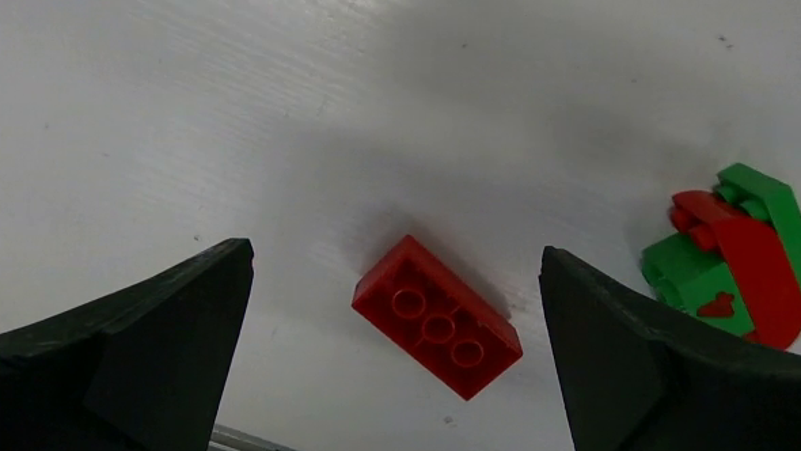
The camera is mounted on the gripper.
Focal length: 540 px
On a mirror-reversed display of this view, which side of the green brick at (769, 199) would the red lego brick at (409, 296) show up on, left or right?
Right.
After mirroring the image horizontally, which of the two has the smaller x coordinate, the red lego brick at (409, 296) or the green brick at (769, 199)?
The green brick.
